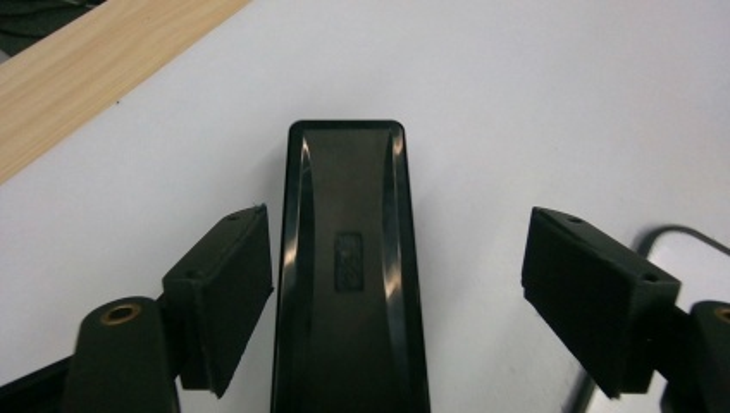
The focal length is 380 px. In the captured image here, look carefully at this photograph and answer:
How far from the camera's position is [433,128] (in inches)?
7.73

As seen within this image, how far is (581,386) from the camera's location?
0.471ft

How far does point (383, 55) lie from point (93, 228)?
17.1 cm

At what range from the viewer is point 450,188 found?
0.182 meters

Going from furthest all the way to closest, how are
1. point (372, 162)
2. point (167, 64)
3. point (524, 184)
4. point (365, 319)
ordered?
1. point (167, 64)
2. point (524, 184)
3. point (372, 162)
4. point (365, 319)

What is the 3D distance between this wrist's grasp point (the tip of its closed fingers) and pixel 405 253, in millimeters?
26

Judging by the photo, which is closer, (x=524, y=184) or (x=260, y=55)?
(x=524, y=184)

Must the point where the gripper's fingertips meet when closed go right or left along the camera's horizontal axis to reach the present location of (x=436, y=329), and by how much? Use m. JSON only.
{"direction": "right", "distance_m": 0.020}

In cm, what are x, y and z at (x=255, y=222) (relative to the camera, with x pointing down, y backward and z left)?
(0.4, -8.9, 2.6)

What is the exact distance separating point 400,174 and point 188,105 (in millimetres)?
124

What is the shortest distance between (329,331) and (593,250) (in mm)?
83

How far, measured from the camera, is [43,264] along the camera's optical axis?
0.523ft

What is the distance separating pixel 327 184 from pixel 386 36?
123 mm

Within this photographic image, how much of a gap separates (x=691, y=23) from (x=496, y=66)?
0.458ft

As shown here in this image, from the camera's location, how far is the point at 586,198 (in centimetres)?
18.2

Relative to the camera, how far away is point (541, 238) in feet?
0.305

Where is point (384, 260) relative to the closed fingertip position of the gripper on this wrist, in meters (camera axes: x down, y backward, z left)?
(0.012, -0.022, 0.003)

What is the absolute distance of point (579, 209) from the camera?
18.0 centimetres

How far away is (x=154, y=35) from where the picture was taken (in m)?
0.236

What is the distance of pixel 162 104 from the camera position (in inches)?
7.75

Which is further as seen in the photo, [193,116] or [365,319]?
[193,116]

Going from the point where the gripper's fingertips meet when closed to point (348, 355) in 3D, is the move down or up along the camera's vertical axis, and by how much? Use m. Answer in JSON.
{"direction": "down", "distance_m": 0.041}

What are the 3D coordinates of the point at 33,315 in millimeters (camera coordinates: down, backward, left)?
(44, -151, 135)

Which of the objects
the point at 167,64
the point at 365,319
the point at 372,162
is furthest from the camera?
the point at 167,64

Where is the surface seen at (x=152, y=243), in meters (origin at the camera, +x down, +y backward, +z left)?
(0.016, -0.165, 0.094)

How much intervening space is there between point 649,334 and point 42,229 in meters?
0.220

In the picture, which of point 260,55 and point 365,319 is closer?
point 365,319
